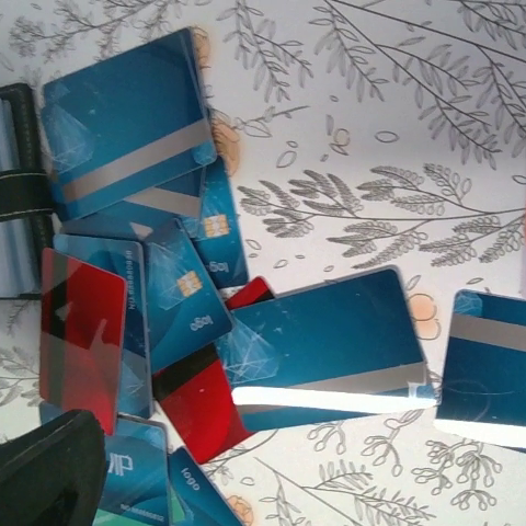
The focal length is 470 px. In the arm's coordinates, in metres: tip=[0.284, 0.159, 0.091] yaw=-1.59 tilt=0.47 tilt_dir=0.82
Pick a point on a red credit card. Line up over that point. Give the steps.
Red credit card: pixel (192, 389)
Where the gripper would land: (412, 330)
Offset right in the picture ≈ -0.099 m
Offset up in the picture ≈ -0.036 m
Picture right, in the arm's axes = (cos(yaw), sin(yaw)) = (cos(-1.59), sin(-1.59)) = (-0.019, -1.000)
Picture up, in the arm's axes = (-sin(yaw), cos(yaw)) = (1.000, -0.019)
Move = offset right * picture right + offset up * picture up = -0.099 * (-0.019, -1.000) + (-0.036) * (1.000, -0.019) = (-0.034, 0.100) m
New position = tip + move = (0.284, 0.159) + (-0.034, 0.100) = (0.250, 0.259) m
Distance to move = sqrt((-0.034)^2 + 0.100^2) = 0.106 m
Lined up to begin with (within 0.02 m)? 0.106 >= 0.02, so no
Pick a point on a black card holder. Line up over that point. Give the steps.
Black card holder: pixel (4, 196)
Where the gripper would land: (412, 330)
Offset right in the picture ≈ -0.175 m
Offset up in the picture ≈ 0.053 m
Picture right, in the arm's axes = (cos(yaw), sin(yaw)) = (cos(-1.59), sin(-1.59)) = (-0.019, -1.000)
Picture up, in the arm's axes = (-sin(yaw), cos(yaw)) = (1.000, -0.019)
Move = offset right * picture right + offset up * picture up = -0.175 * (-0.019, -1.000) + 0.053 * (1.000, -0.019) = (0.056, 0.174) m
New position = tip + move = (0.284, 0.159) + (0.056, 0.174) = (0.340, 0.333) m
Distance to move = sqrt(0.056^2 + 0.174^2) = 0.183 m
Lined up to begin with (within 0.02 m)? 0.183 >= 0.02, so no
